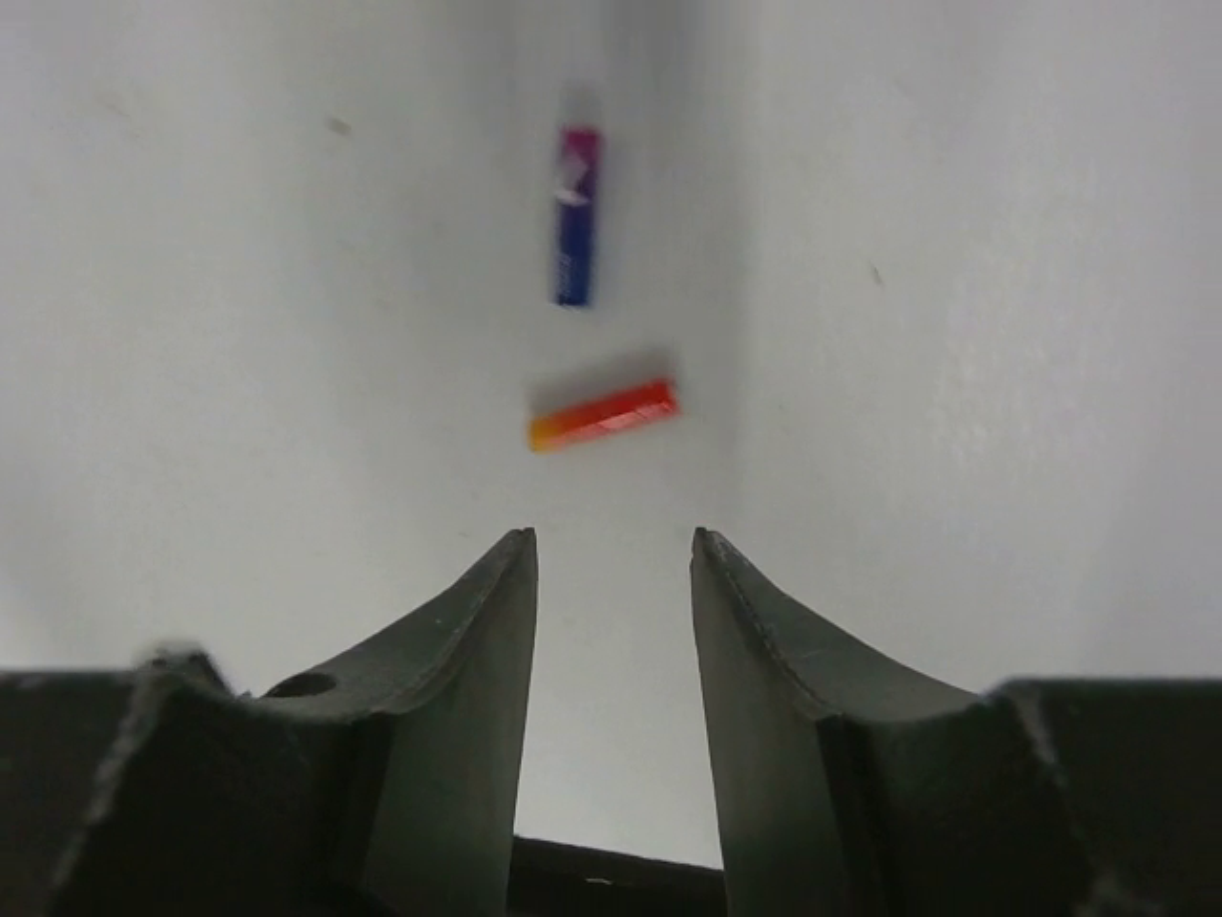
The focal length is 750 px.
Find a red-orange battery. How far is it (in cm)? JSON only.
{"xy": [652, 402], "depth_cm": 19.8}
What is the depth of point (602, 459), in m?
0.217
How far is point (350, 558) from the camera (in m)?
0.251
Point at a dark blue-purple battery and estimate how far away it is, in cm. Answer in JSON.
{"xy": [579, 142], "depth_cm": 17.9}
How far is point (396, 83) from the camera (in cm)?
19.0
